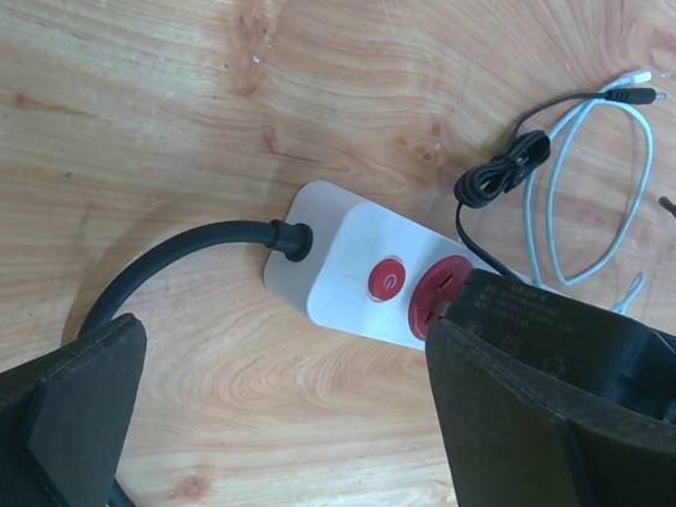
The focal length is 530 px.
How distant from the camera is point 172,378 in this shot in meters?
0.186

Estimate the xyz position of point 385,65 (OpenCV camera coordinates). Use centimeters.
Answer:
(1.7, -6.9, 19.6)

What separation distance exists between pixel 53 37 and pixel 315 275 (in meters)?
0.101

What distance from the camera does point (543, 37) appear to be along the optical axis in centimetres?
24.3

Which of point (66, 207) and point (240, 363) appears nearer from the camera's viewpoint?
point (66, 207)

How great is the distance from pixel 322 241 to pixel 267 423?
0.306 ft

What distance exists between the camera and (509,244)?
282 millimetres

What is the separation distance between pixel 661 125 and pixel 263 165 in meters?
0.271

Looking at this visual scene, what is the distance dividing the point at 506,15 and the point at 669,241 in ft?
0.844

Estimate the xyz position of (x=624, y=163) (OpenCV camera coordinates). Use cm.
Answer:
(16.5, -5.3, 32.3)

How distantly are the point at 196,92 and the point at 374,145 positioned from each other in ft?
0.248

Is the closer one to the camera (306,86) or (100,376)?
(100,376)

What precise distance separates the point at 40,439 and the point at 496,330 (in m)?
0.126

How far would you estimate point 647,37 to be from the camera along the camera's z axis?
11.49 inches

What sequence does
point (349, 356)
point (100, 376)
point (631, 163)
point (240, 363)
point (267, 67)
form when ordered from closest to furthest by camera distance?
point (100, 376) → point (267, 67) → point (240, 363) → point (349, 356) → point (631, 163)

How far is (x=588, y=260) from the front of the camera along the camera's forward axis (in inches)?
13.31

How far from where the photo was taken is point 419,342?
0.216 meters

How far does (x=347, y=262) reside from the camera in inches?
7.00

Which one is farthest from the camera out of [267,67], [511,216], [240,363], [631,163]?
[631,163]

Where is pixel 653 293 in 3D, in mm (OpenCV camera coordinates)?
(234, 30, 414)

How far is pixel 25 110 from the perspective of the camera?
0.429 ft

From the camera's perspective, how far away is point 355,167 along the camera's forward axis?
204mm

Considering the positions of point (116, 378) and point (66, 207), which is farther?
point (66, 207)
